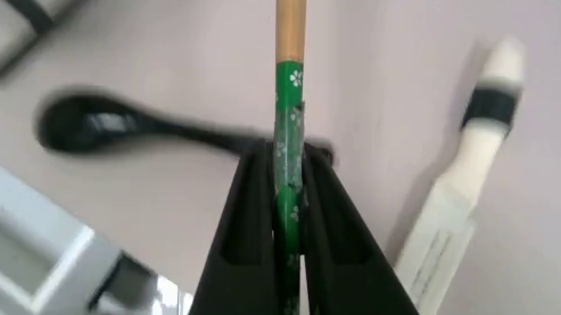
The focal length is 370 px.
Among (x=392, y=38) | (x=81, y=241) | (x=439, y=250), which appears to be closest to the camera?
(x=439, y=250)

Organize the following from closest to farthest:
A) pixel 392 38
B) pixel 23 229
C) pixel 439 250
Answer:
pixel 439 250 → pixel 392 38 → pixel 23 229

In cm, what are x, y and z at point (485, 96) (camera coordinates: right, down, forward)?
(11.8, -3.6, 22.1)

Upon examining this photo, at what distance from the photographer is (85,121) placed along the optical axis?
0.189 meters

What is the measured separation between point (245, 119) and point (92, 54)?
0.106 meters

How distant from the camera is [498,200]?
21.5 centimetres

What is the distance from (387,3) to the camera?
251 mm

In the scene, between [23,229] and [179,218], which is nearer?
[179,218]

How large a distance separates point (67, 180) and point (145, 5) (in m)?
0.124

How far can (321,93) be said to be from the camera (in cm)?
22.7

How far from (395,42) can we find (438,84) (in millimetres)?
38

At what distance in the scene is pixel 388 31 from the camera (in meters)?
0.244

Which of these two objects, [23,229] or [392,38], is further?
[23,229]

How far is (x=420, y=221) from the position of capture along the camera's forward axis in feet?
0.665

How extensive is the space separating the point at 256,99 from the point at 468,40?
145mm

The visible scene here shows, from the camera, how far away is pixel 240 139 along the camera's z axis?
0.194 m

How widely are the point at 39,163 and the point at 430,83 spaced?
0.785 ft

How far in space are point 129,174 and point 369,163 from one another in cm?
13.8

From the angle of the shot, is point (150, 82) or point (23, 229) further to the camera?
point (23, 229)

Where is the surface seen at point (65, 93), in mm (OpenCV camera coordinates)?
(-120, -35, 197)

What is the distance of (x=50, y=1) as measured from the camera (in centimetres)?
22.8

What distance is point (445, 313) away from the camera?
194 millimetres

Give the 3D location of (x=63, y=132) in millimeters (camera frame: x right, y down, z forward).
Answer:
(-119, -14, 192)
